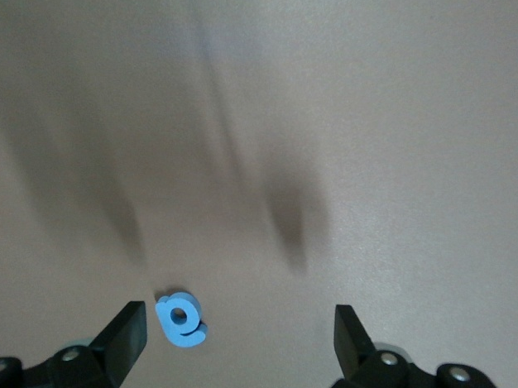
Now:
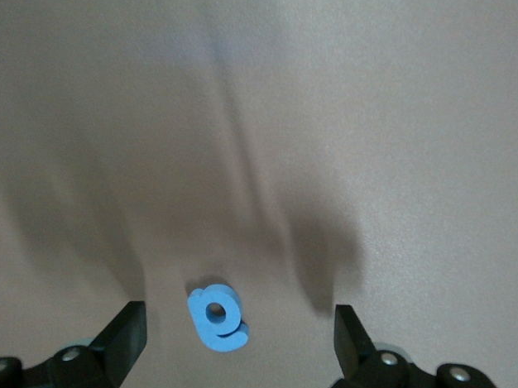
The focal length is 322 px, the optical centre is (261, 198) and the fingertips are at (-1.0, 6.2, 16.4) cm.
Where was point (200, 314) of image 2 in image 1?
[166, 317]
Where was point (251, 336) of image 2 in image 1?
[209, 333]
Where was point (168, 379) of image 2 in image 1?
[141, 370]
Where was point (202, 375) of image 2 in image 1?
[170, 366]
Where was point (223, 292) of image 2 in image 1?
[184, 299]
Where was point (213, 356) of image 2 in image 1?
[178, 351]
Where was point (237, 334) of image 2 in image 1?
[197, 333]
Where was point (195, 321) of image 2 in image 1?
[162, 323]
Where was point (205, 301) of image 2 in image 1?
[170, 307]
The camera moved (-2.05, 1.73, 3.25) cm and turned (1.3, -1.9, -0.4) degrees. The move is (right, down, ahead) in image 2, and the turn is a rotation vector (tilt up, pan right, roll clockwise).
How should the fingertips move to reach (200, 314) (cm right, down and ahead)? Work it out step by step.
Match in image 1: (166, 317)
Lens distortion: small
Without the rotation = (166, 317) rotated by (-1.3, 1.9, 0.4) degrees = (176, 324)
Shift in x = 176 − 200 = -24 px
Pixels from centre = 176 − 261 = -85 px
Depth = (focal length × move right − pixels from centre × move ahead) / shift = (322 × (-2.05) − (-85) × 3.25) / (-24) = (-660.1 − (-276.25)) / (-24) = -383.85 / (-24) = 16.0 cm
Right of the camera = (x − centre x) × depth / focal length = (200 − 261) × 16.0 / 322 = -3.0 cm
Down from the camera = (y − centre y) × depth / focal length = (314 − 198) × 16.0 / 322 = 5.8 cm
Offset = (right, down, depth) − fingertips = (-3.0, 5.8, 16.0) − (-1.0, 6.2, 16.4) = (-2.0, -0.4, -0.4) cm
If I closed now, would that point be between the fingertips? maybe
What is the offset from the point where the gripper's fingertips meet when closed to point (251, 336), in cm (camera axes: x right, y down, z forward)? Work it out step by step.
Match in image 1: (209, 333)
Lens distortion: small
Without the rotation = (209, 333) rotated by (-1.3, 1.9, 0.4) degrees = (218, 341)
Shift in x = 218 − 251 = -33 px
Pixels from centre = 218 − 261 = -43 px
Depth = (focal length × move right − pixels from centre × move ahead) / shift = (322 × (-2.05) − (-43) × 3.25) / (-33) = (-660.1 − (-139.75)) / (-33) = -520.35 / (-33) = 15.8 cm
Right of the camera = (x − centre x) × depth / focal length = (251 − 261) × 15.8 / 322 = -0.5 cm
Down from the camera = (y − centre y) × depth / focal length = (336 − 198) × 15.8 / 322 = 6.8 cm
Offset = (right, down, depth) − fingertips = (-0.5, 6.8, 15.8) − (-1.0, 6.2, 16.4) = (0.5, 0.6, -0.6) cm
If I closed now, would that point be between the fingertips? yes
